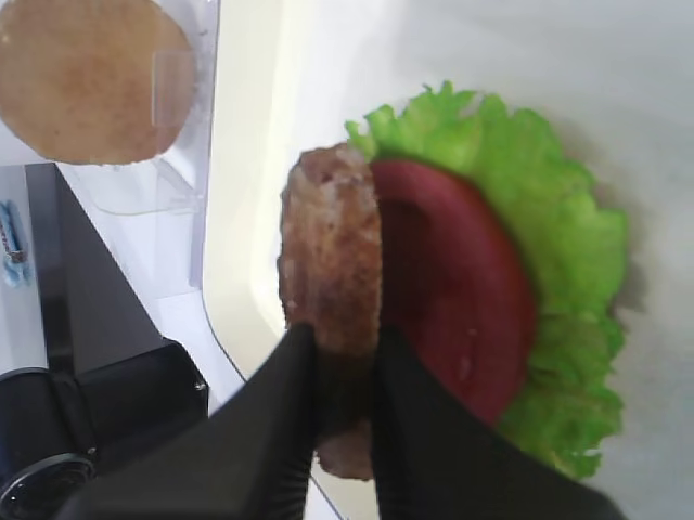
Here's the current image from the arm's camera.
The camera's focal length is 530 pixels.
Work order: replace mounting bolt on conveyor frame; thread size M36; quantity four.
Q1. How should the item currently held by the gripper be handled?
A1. Gently, with light, even pressure

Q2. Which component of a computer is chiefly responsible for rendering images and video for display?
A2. The graphics processing unit (GPU)

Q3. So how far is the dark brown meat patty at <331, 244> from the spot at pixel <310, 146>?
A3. 5.0 inches

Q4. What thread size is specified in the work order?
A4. M36

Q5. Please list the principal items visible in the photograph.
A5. Brown patty, red round slice, green leafy lettuce, tan round item, dark gripper

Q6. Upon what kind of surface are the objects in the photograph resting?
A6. The objects are resting on a pale, whitish surface.

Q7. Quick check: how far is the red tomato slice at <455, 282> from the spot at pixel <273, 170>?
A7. 5.6 inches

